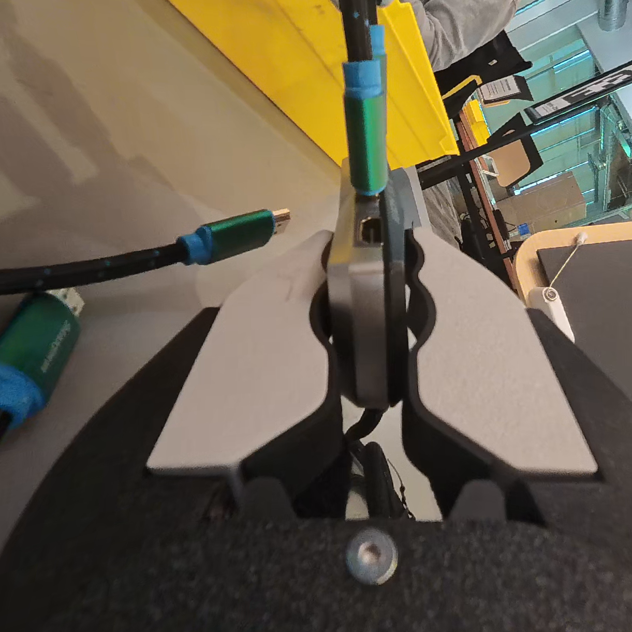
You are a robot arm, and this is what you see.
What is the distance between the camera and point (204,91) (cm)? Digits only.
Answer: 23.2
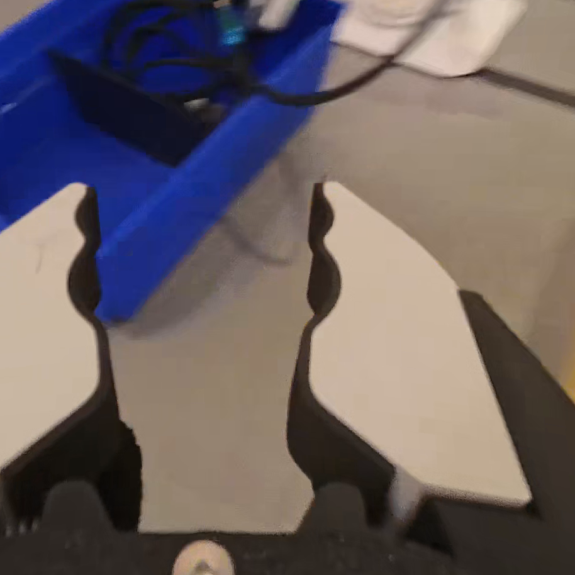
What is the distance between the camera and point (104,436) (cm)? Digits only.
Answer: 7.2
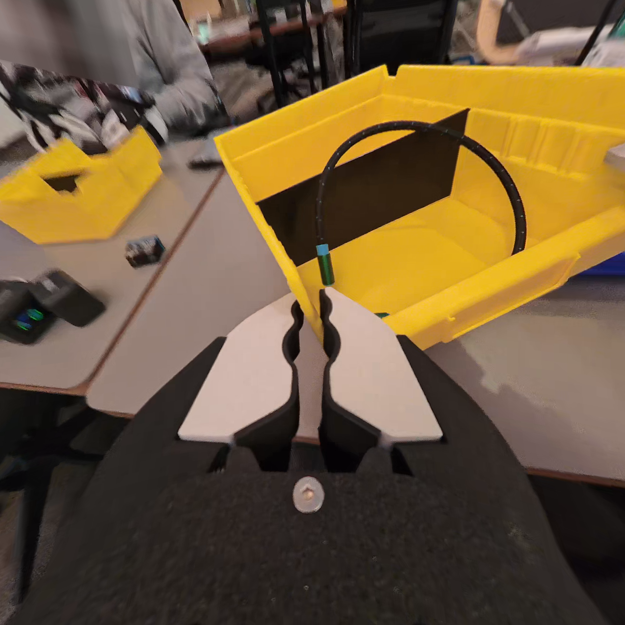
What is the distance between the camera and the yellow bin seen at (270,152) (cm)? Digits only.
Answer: 31.0
